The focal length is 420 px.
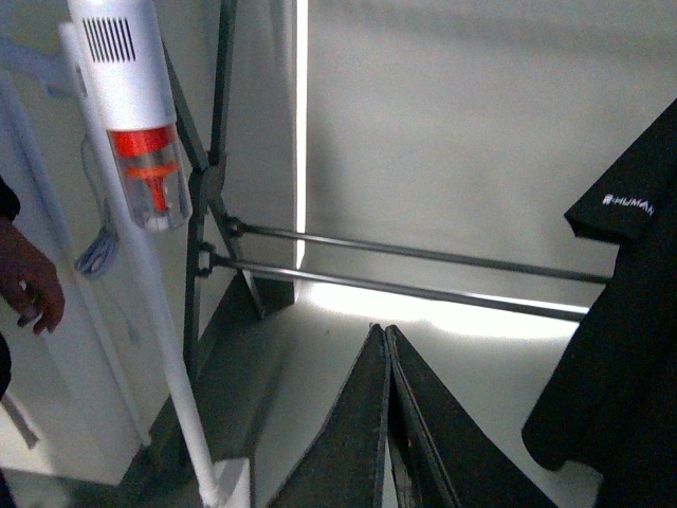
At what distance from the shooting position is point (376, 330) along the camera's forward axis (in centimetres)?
9.4

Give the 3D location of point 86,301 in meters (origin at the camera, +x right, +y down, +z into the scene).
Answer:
(-0.487, 0.079, 0.810)

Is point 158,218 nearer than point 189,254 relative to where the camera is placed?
Yes

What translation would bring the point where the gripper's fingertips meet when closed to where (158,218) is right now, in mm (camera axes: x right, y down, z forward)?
(-296, -84, 565)

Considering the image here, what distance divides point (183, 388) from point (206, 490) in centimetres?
39.3

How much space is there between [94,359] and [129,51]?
0.66m

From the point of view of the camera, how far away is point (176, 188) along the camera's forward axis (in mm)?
669

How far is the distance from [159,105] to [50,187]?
9.38 inches

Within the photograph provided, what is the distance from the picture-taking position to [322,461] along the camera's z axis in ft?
0.20

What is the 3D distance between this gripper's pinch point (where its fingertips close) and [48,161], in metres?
0.76

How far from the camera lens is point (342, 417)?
0.228 ft

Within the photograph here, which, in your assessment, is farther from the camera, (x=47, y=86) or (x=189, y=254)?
(x=189, y=254)

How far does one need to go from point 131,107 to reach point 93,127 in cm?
7.5

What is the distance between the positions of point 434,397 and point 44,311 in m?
0.68

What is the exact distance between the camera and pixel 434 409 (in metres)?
0.07

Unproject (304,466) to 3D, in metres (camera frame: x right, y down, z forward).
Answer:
(-0.005, 0.029, 0.059)

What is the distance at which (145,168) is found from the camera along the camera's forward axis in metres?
0.62

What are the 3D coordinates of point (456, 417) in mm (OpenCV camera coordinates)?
(20, 26, 70)

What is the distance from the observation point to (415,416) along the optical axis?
72mm

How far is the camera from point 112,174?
2.060ft

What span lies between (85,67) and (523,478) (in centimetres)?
67.0

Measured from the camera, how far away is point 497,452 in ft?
0.21

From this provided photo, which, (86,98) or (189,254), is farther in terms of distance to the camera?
(189,254)
